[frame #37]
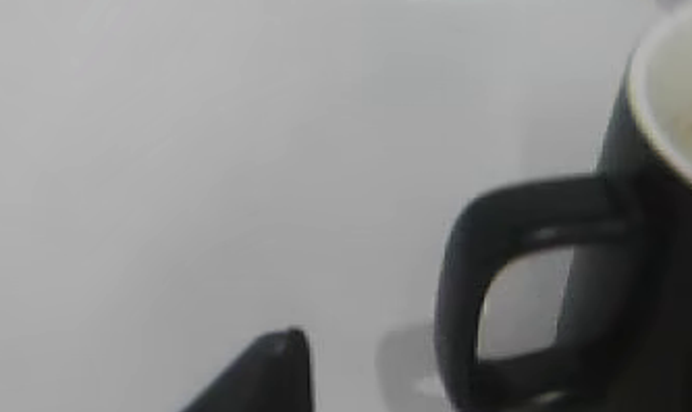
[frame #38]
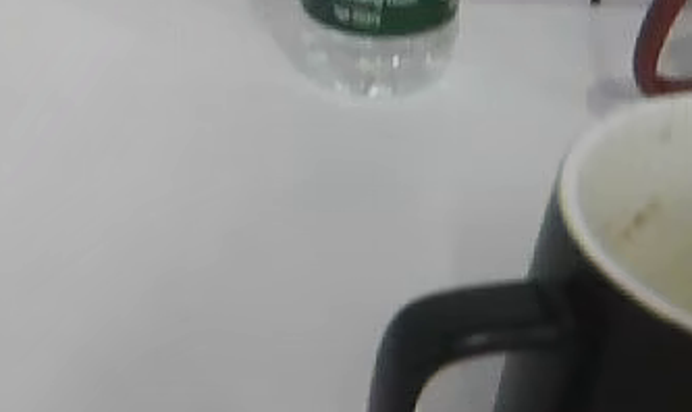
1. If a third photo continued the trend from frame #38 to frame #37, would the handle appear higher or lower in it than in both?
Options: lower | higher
higher
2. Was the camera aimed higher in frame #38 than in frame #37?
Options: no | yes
yes
